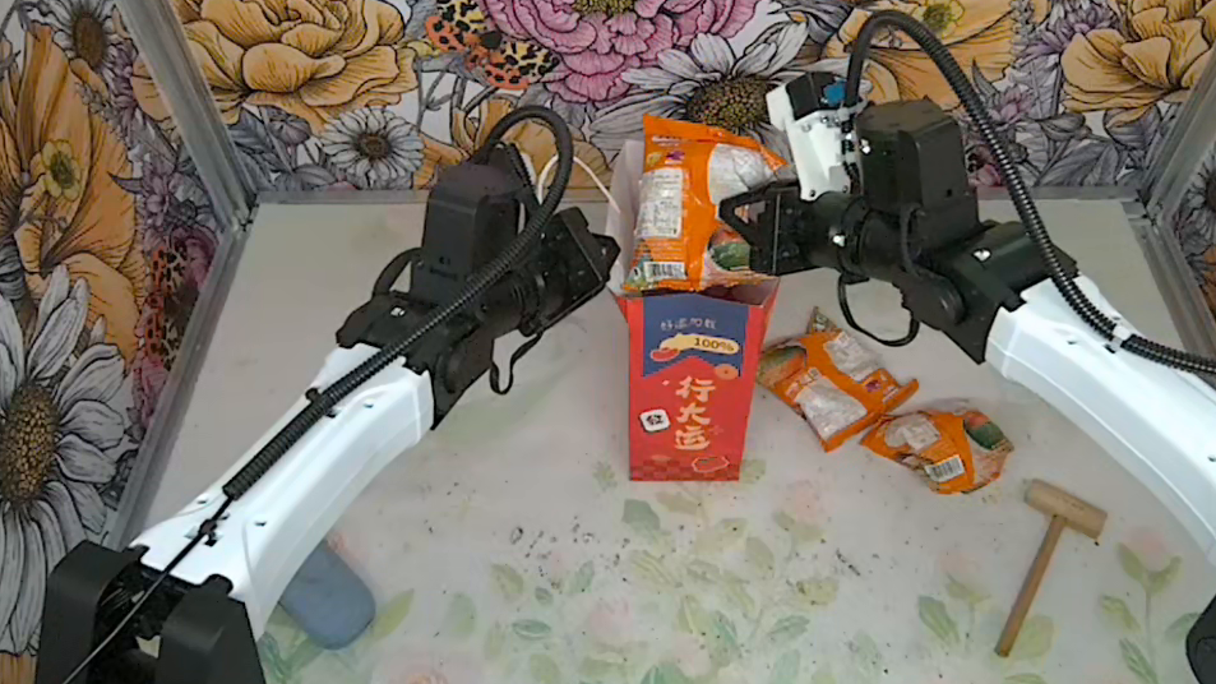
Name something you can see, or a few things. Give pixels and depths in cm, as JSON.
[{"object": "wooden mallet", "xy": [1066, 509], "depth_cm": 94.2}, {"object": "blue grey oval sponge", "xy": [337, 608], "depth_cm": 87.9}]
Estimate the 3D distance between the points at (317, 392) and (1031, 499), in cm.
71.7
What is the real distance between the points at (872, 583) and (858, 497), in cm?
9.1
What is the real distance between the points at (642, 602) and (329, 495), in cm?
45.3
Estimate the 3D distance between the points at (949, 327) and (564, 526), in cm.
49.0
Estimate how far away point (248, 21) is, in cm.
107.8
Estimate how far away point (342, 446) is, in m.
0.53
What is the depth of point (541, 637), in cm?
88.4
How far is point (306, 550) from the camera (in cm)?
51.2
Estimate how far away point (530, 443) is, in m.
1.02
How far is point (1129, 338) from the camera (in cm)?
53.0
